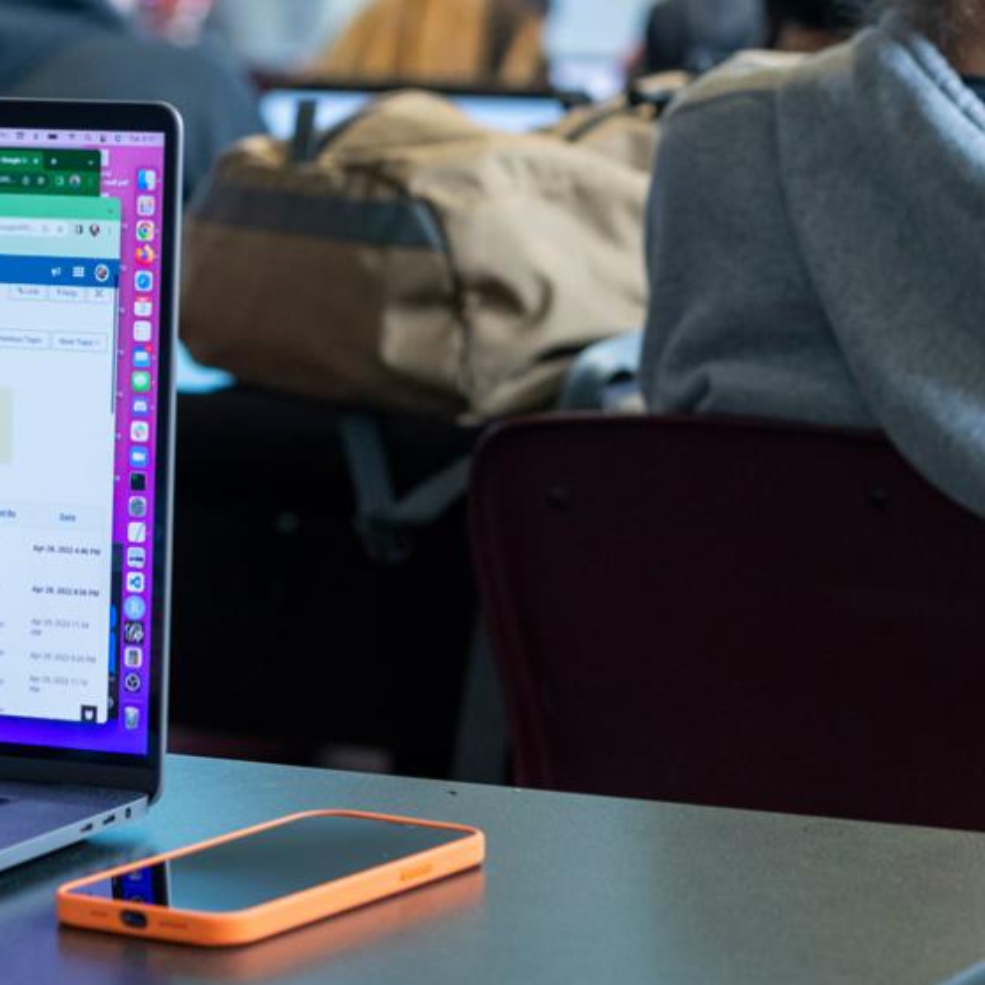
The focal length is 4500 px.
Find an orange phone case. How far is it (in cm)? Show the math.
Pixel: (280, 906)
Opposite edges: (61, 920), (482, 853)
Apparent span = √((482 - 61)² + (920 - 853)²) = 426 px
True span ≈ 14.3 cm
Distance from the camera = focal length · true span / apparent span = 4500 · 14.3 / 426 = 151.1 cm
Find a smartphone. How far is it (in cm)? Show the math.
Pixel: (270, 877)
Opposite edges: (57, 916), (482, 838)
Apparent span = √((482 - 57)² + (916 - 838)²) = 432 px
True span ≈ 14.7 cm
Distance from the camera = focal length · true span / apparent span = 4500 · 14.7 / 432 = 153.1 cm
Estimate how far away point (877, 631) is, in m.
2.071
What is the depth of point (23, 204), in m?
1.635
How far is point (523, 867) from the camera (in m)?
1.578
